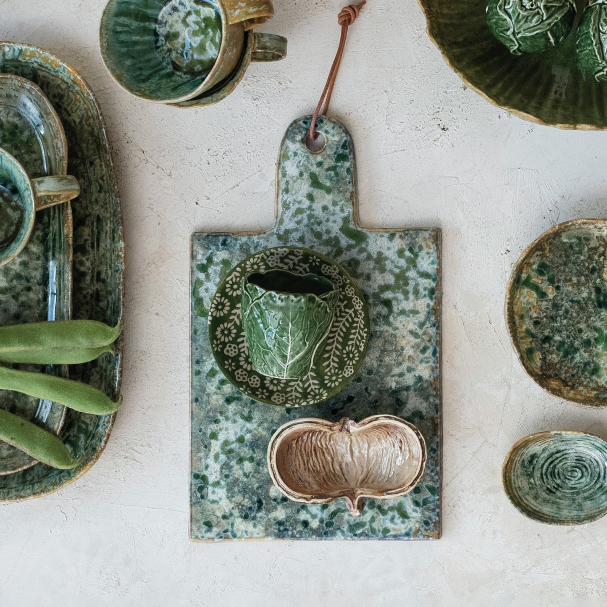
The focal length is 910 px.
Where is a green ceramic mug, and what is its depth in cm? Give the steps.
Position in the image: (286, 319)
Edge pixels: (275, 376), (295, 274)
Apparent size = √((295 - 275)² + (376 - 274)²) = 104 px
Actual size ≈ 7.3 cm
Distance from the camera = focal length × actual size / apparent size = 910 × 7.3 / 104 = 63.9 cm
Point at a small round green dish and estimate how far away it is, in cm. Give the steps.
Position in the image: (327, 357)
Edge pixels: (208, 314), (365, 348)
Apparent size = √((365 - 208)² + (348 - 314)²) = 161 px
Actual size ≈ 12.1 cm
Distance from the camera = focal length × actual size / apparent size = 910 × 12.1 / 161 = 68.4 cm
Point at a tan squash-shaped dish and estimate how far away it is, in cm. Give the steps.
Position in the image: (346, 460)
Edge pixels: (267, 462), (427, 456)
Apparent size = √((427 - 267)² + (462 - 456)²) = 160 px
Actual size ≈ 12.2 cm
Distance from the camera = focal length × actual size / apparent size = 910 × 12.2 / 160 = 69.4 cm
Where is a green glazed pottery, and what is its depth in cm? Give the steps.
Position in the image: (368, 389)
Edge pixels: (289, 537), (341, 125)
Apparent size = √((341 - 289)² + (537 - 125)²) = 415 px
Actual size ≈ 32.8 cm
Distance from the camera = focal length × actual size / apparent size = 910 × 32.8 / 415 = 71.9 cm
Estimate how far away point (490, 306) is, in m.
0.723
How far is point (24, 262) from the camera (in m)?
0.718
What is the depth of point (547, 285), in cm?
70.9
